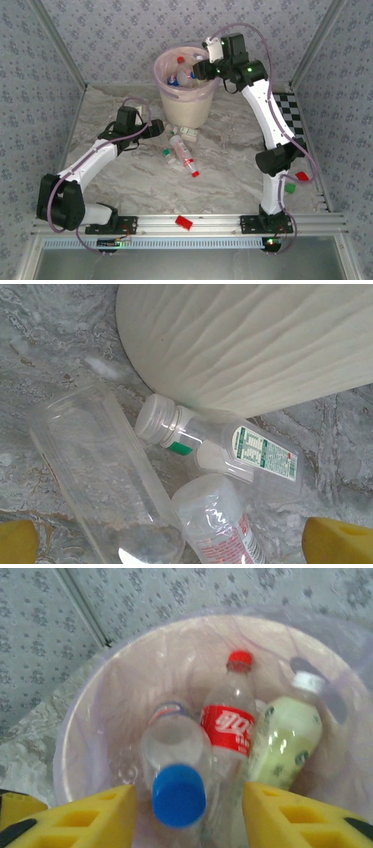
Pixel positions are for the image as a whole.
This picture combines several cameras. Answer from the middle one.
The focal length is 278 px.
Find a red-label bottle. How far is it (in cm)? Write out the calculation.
Pixel: (220, 539)
Edge pixels: (197, 555), (251, 531)
Size in pixels = sqrt((251 - 197)**2 + (555 - 531)**2) = 59 px
Real size ~ 4.8 cm
Distance from the camera = focal length * real size / size in pixels = 278 * 4.8 / 59 = 22.6 cm
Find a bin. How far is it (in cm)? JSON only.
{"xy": [253, 323], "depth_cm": 15.4}
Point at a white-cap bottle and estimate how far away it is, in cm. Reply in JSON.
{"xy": [223, 450], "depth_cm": 23.2}
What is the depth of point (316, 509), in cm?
34.3
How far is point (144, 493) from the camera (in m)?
0.189
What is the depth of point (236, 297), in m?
0.150
